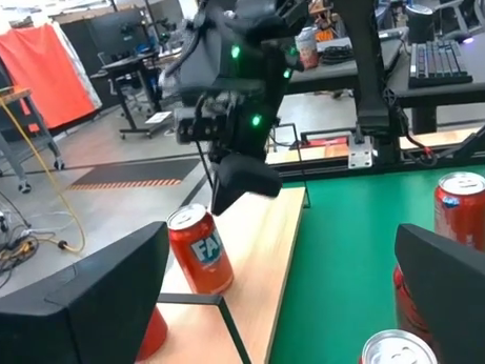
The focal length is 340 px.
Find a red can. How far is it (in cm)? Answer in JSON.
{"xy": [197, 244], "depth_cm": 42.9}
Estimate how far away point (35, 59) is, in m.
4.752
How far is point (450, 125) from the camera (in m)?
2.389
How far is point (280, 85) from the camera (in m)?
0.368
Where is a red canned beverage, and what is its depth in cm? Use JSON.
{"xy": [392, 346], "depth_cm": 27.3}
